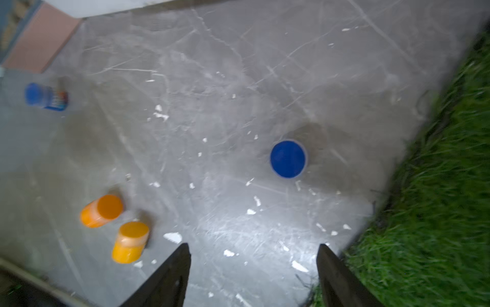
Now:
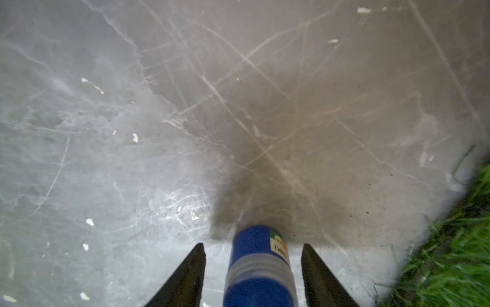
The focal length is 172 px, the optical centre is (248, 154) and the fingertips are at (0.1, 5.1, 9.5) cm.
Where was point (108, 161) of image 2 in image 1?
[220, 107]
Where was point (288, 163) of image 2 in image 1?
[308, 105]
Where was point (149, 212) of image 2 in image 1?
[233, 134]
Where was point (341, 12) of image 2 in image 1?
[334, 31]
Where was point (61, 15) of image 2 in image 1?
[214, 48]
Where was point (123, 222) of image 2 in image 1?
[220, 140]
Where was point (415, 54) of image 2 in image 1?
[377, 45]
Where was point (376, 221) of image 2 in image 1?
[367, 141]
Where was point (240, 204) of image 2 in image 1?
[281, 129]
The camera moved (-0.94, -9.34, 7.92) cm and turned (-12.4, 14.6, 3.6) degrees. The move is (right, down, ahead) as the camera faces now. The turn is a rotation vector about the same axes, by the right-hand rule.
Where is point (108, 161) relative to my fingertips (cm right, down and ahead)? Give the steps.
Match in image 1: (220, 107)
Lens distortion: small, but non-square pixels can throw off triangulation
Depth by eye ≈ 9.6 cm
Right of the camera = (x − centre x) × depth ÷ focal length = (108 − 248) × 9.6 ÷ 172 = -7.8 cm
Down from the camera = (y − centre y) × depth ÷ focal length = (161 − 154) × 9.6 ÷ 172 = 0.4 cm
From the fingertips = (right, down, depth) − fingertips = (-7.8, 0.4, 9.6) − (0.1, 5.1, 9.5) = (-7.9, -4.7, 0.1) cm
Between the fingers? no
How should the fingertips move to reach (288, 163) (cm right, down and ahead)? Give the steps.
Match in image 1: (308, 105)
Lens distortion: small
With the camera's turn undone = (308, 105) rotated by (12.4, -14.6, -3.6) degrees = (261, 63)
Shift in y = 63 − 163 = -100 px
Pixels from centre = 63 − 154 = -91 px
Depth = (focal length × move down − pixels from centre × move ahead) ÷ shift = (172 × (-9.34) − (-91) × 7.92) ÷ (-100) = (-1606.48 − (-720.72)) ÷ (-100) = -885.76 ÷ (-100) = 8.9 cm
Right of the camera = (x − centre x) × depth ÷ focal length = (288 − 248) × 8.9 ÷ 172 = 2.1 cm
Down from the camera = (y − centre y) × depth ÷ focal length = (163 − 154) × 8.9 ÷ 172 = 0.5 cm
From the fingertips = (right, down, depth) − fingertips = (2.1, 0.5, 8.9) − (0.1, 5.1, 9.5) = (2.0, -4.6, -0.6) cm
Between the fingers? no
